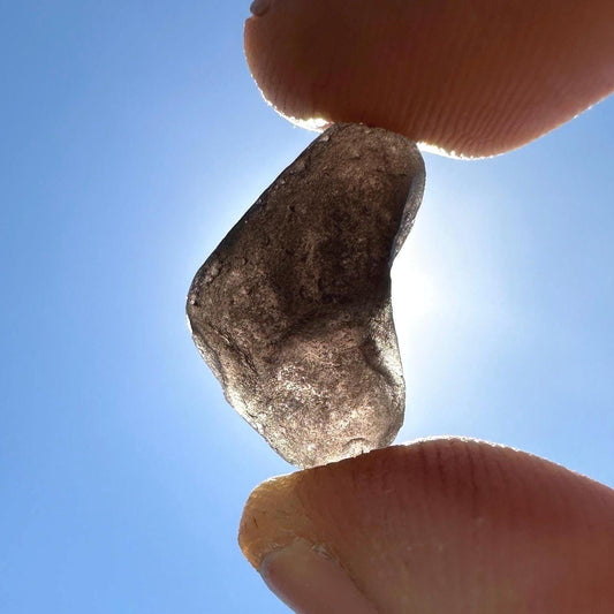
The estimate for the length of the saffordite specimen located at (315,297) is 26 mm.
The saffordite specimen located at (315,297) is roughly 15 mm across.
